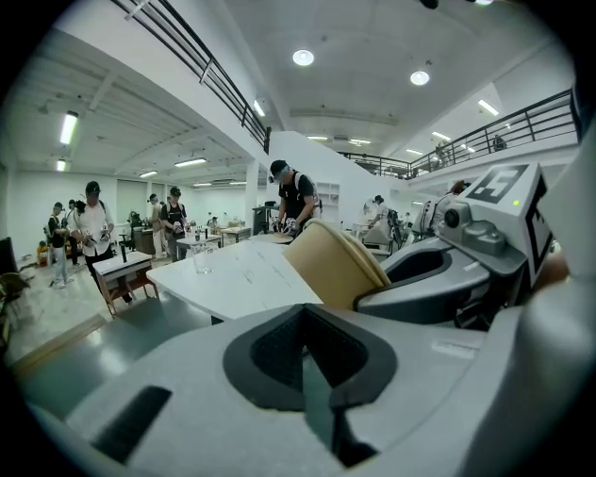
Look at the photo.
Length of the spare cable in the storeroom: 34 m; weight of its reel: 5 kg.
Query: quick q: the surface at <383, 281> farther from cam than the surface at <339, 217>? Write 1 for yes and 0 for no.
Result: 0
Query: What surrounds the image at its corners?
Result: The corners are dark, as in a fisheye lens view.
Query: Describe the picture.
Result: A wide fisheye view from a gripper shows a large white room where several people stand at tables, with railings along an upper level.
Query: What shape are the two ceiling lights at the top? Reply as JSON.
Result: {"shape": "round"}
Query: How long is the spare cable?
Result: The spare cable is 34 m long.
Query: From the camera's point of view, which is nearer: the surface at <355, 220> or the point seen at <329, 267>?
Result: The point seen at <329, 267>, it seems.
